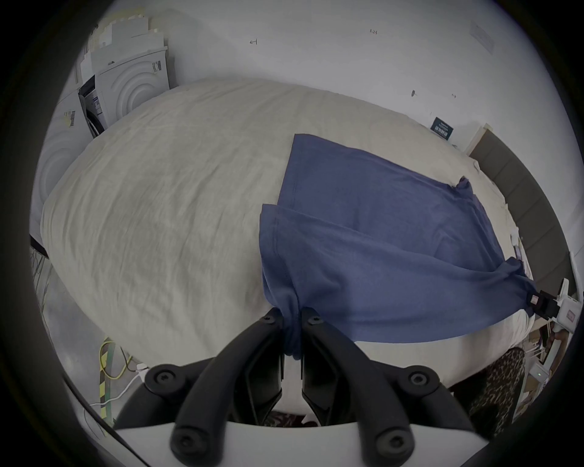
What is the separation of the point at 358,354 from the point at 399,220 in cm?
22.5

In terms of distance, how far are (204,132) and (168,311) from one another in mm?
351

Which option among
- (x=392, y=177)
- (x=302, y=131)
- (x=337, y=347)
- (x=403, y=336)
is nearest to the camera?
(x=337, y=347)

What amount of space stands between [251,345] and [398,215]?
0.836ft

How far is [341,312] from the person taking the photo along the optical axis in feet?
0.479

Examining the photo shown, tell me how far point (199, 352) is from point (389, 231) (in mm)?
263

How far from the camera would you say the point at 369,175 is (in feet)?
0.887

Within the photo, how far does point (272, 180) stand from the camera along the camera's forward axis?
0.244m

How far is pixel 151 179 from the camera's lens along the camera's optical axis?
219mm

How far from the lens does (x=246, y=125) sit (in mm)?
327

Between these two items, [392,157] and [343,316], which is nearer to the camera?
[343,316]

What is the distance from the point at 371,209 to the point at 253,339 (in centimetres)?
22.3

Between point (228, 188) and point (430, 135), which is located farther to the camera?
point (430, 135)

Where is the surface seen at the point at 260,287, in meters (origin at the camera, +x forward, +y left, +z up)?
(0.166, 0.032, -0.053)

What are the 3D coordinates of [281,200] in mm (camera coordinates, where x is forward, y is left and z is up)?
(225, 15, 44)

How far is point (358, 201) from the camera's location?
0.233 m

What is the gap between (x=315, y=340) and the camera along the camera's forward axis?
68mm

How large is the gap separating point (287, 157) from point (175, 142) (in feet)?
0.825

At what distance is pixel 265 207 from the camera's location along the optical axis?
21.6cm

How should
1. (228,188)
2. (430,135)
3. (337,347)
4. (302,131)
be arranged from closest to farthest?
(337,347), (228,188), (302,131), (430,135)

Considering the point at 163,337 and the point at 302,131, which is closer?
the point at 163,337

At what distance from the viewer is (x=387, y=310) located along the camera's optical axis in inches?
6.03

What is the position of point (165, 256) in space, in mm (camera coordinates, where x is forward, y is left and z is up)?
(164, 148, -26)
